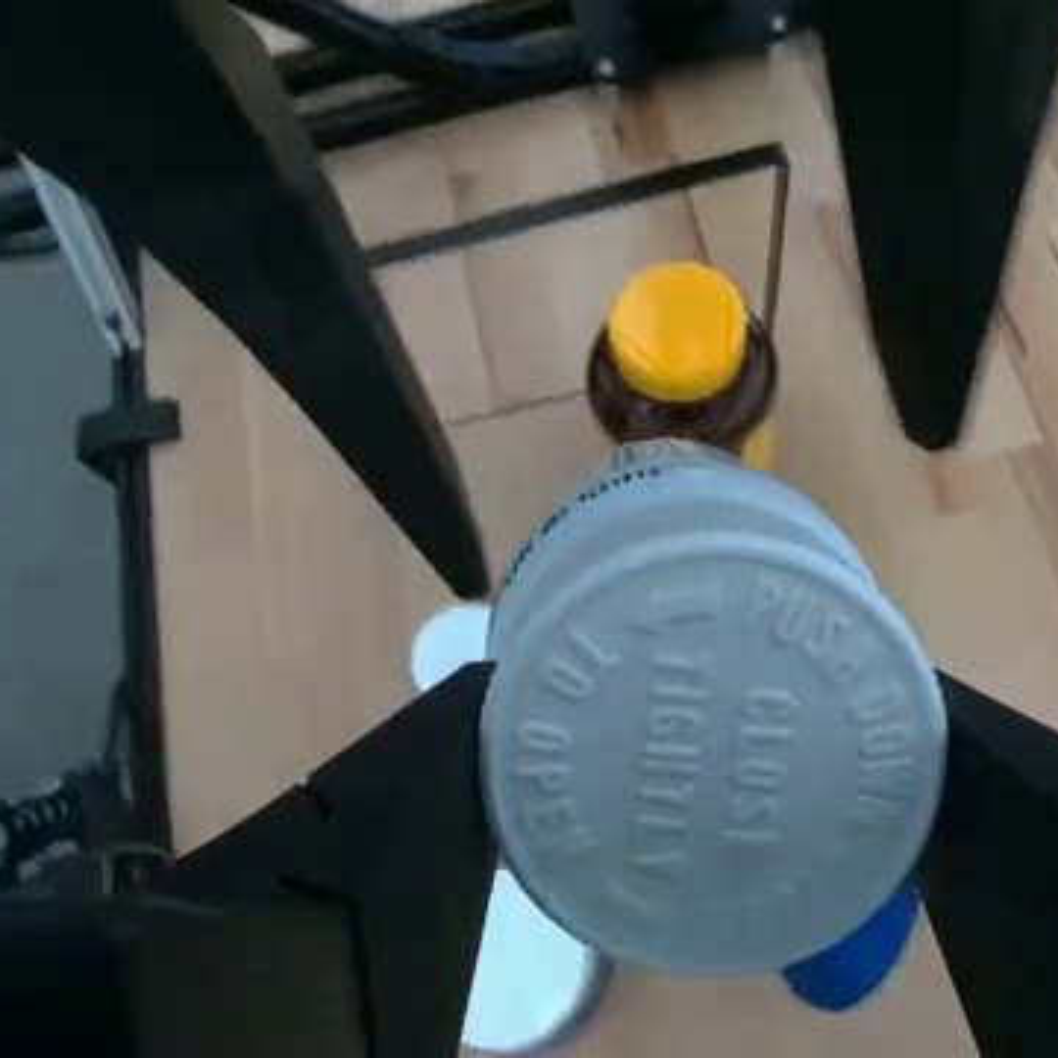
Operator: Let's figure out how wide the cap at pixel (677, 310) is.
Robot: 4.7 cm
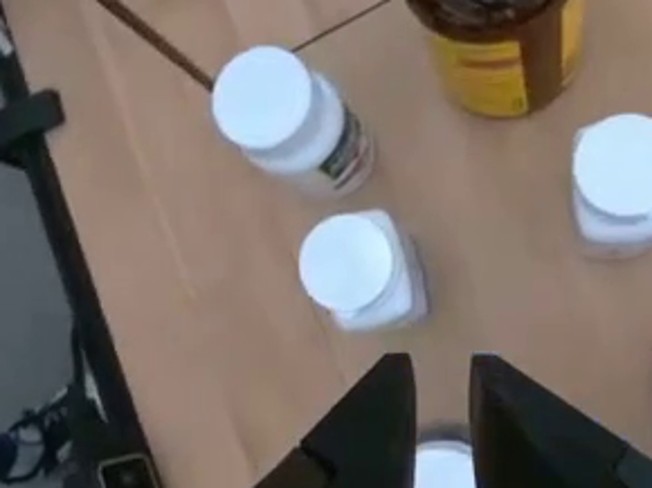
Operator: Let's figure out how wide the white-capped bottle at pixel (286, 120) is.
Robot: 4.8 cm
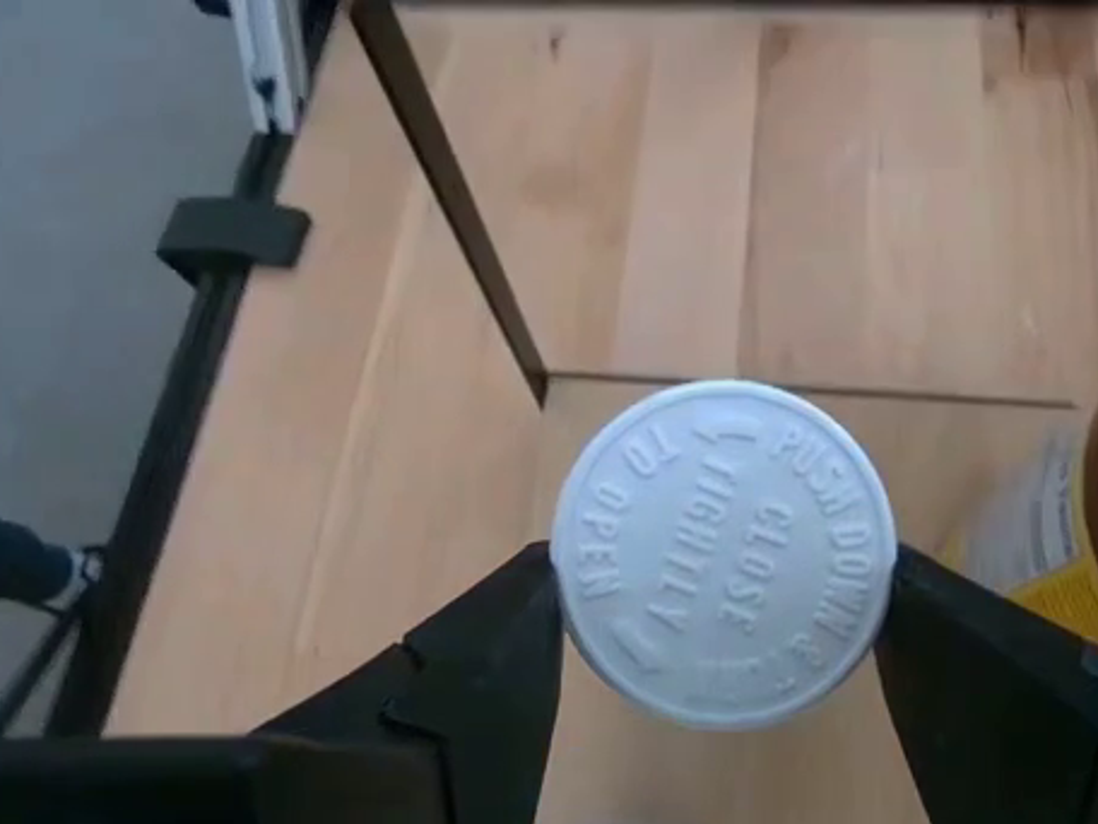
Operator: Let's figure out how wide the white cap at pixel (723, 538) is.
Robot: 4.3 cm
